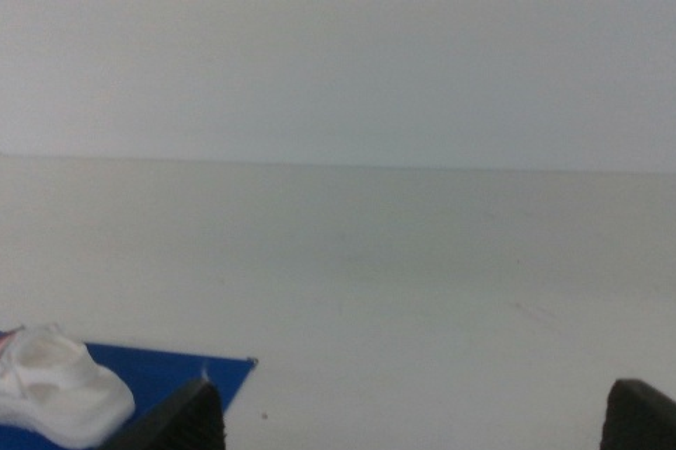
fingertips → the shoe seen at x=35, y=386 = 301 mm.
